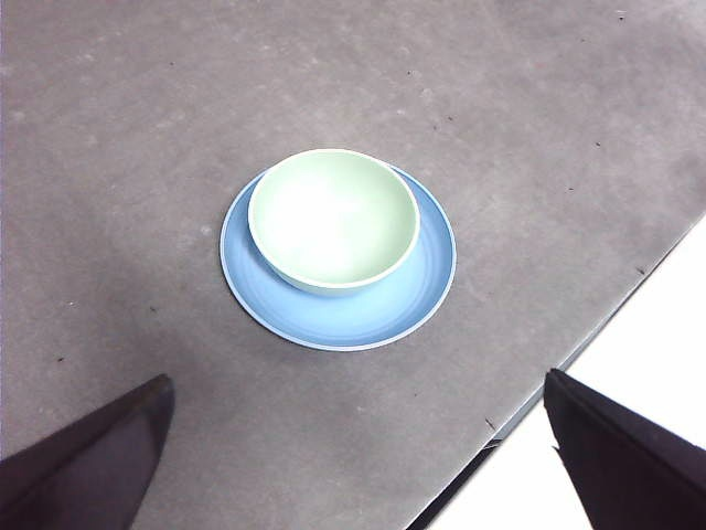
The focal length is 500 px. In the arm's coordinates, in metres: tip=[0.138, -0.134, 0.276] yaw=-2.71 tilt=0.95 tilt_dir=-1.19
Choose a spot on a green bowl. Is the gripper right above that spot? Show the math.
Green bowl: at (333, 220)
Where the gripper would land: (337, 525)
Gap right in the picture ≈ -0.009 m
Gap up in the picture ≈ 0.244 m
Picture right, in the arm's axes = (cos(yaw), sin(yaw)) = (cos(-2.71), sin(-2.71)) = (-0.908, -0.418)
Picture up, in the arm's axes = (-sin(yaw), cos(yaw)) = (0.418, -0.908)
Move = gap right * picture right + gap up * picture up = -0.009 * (-0.908, -0.418) + 0.244 * (0.418, -0.908) = (0.110, -0.218) m
Goal = tip + move = (0.138, -0.134) + (0.110, -0.218) = (0.248, -0.352) m
Length of the move = sqrt(0.110^2 + (-0.218)^2) = 0.244 m
Lined up (within 0.02 m)? 0.244 >= 0.02, so no
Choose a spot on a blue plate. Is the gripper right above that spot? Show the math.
Blue plate: at (414, 298)
Where the gripper would land: (337, 525)
Gap right in the picture ≈ 0.060 m
Gap up in the picture ≈ 0.167 m
Picture right, in the arm's axes = (cos(yaw), sin(yaw)) = (cos(-2.71), sin(-2.71)) = (-0.908, -0.418)
Picture up, in the arm's axes = (-sin(yaw), cos(yaw)) = (0.418, -0.908)
Move = gap right * picture right + gap up * picture up = 0.060 * (-0.908, -0.418) + 0.167 * (0.418, -0.908) = (0.015, -0.177) m
Goal = tip + move = (0.138, -0.134) + (0.015, -0.177) = (0.153, -0.311) m
Length of the move = sqrt(0.015^2 + (-0.177)^2) = 0.178 m
Lined up (within 0.02 m)? 0.178 >= 0.02, so no
